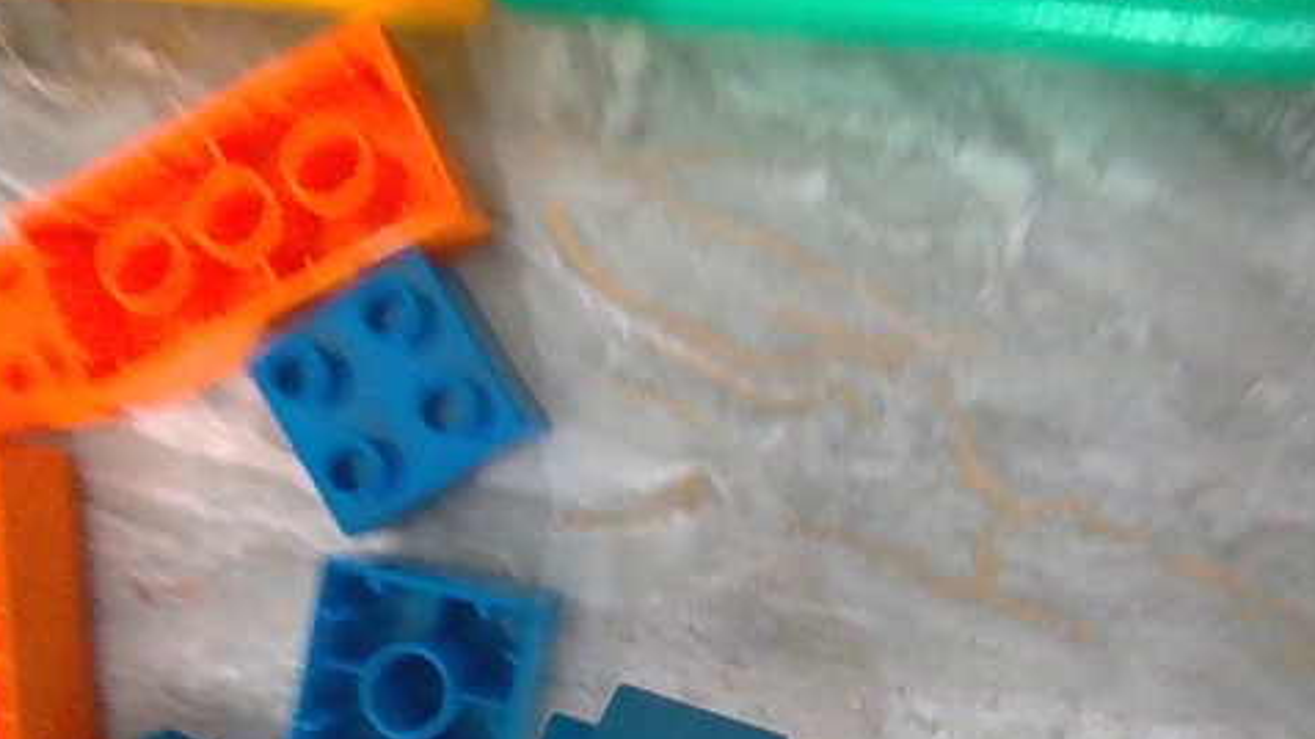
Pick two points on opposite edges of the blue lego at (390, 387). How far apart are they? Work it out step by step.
Physical span: about 3.2 cm
Edges: (337, 299), (451, 485)
Apparent span = sqrt((451 - 337)^2 + (485 - 299)^2) = 218 px
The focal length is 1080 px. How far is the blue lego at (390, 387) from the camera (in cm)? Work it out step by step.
Distance = focal length * physical span / apparent span = 1080 * 3.2 / 218 = 15.9 cm
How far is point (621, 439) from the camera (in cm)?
17.0
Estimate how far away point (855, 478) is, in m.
0.165
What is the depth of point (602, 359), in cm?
17.1
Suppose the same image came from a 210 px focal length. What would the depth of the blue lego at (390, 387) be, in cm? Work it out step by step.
Distance = focal length * physical span / apparent span = 210 * 3.2 / 218 = 3.1 cm
